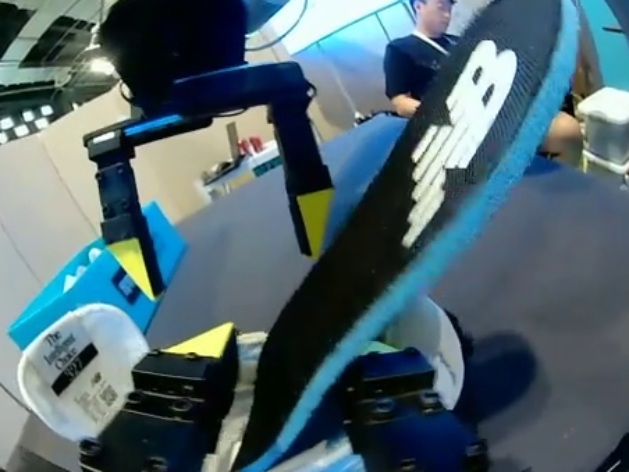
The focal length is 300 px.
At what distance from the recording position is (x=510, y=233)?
0.247 m

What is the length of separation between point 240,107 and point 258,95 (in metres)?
0.012

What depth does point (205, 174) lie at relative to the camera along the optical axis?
1.785 metres

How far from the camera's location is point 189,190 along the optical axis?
7.994 feet

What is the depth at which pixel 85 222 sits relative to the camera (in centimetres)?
189.3

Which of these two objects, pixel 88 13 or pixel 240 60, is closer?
pixel 240 60

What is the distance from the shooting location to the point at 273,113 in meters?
0.147

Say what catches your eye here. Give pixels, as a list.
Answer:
- insole (425, 194)

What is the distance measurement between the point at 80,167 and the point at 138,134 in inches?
99.88

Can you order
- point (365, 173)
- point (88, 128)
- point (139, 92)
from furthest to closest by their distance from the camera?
1. point (88, 128)
2. point (365, 173)
3. point (139, 92)

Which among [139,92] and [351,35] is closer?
[139,92]

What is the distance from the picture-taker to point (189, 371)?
2.94 inches

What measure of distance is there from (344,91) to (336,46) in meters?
0.324

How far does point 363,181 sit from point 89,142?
446 mm

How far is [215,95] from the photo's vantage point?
5.32 inches

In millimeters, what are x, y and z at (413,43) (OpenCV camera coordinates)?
(478, -853, 1077)

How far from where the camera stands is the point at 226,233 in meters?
0.615

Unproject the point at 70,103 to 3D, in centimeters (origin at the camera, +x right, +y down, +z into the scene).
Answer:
(-570.3, -304.9, 462.4)
